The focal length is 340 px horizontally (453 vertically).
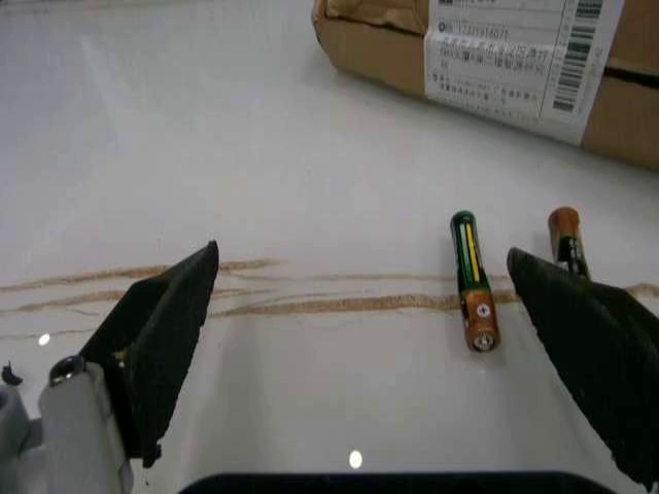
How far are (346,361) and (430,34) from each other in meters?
0.129

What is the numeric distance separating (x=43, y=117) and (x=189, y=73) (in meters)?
0.106

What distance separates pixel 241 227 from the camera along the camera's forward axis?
0.503ft

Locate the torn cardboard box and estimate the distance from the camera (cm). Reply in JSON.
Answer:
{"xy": [494, 62], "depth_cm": 15.1}

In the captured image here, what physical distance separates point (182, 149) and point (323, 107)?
0.086 metres

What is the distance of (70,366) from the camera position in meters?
0.065

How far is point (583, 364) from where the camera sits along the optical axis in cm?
8.3

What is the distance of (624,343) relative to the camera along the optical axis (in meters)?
0.071

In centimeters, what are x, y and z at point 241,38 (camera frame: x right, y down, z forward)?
(-7.2, -13.4, 28.2)

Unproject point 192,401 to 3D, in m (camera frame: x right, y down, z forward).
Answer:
(-0.045, 0.038, 0.110)

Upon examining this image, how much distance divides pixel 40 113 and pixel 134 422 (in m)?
0.266

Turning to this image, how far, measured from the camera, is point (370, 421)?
10.1cm

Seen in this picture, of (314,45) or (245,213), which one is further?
(314,45)

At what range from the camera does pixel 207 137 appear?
0.200 meters

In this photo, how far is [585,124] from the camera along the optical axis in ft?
0.466

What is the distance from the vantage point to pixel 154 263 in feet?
0.480

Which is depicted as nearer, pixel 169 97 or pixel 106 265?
pixel 106 265

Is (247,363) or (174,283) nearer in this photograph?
(174,283)
